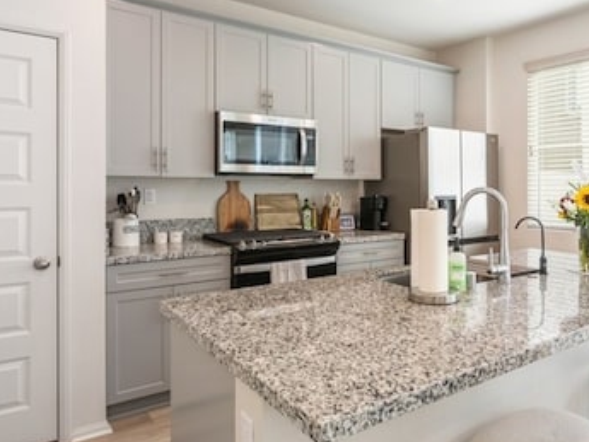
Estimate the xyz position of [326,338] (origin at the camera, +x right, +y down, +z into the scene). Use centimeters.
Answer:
(9, 29, 124)

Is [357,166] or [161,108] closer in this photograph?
[161,108]

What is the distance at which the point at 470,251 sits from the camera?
4.04 m

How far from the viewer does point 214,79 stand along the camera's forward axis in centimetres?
343

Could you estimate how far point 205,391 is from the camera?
1474 mm

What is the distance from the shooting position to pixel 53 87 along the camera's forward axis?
2.62 m

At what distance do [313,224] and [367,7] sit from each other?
1788mm

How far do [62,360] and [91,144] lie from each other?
42.6 inches

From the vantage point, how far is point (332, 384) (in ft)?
3.12

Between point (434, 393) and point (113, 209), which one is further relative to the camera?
point (113, 209)

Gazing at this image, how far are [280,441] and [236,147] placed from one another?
261 cm

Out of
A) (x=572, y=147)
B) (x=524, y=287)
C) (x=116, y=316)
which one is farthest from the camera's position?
(x=572, y=147)

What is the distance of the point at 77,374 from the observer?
2.78 meters

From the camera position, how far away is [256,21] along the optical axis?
387 centimetres

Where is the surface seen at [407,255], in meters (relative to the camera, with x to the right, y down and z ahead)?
(0.96, 0.29, 4.06)

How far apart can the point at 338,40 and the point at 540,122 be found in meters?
1.91

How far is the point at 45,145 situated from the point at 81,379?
1.18 m

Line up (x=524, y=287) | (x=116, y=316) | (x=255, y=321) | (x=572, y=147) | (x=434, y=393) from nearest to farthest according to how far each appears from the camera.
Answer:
(x=434, y=393) < (x=255, y=321) < (x=524, y=287) < (x=116, y=316) < (x=572, y=147)

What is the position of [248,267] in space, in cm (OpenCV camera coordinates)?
(-26, 28, 319)

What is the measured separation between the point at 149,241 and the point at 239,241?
0.72 m

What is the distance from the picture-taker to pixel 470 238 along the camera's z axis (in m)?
4.03

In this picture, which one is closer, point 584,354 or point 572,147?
point 584,354

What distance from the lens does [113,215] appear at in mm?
3408
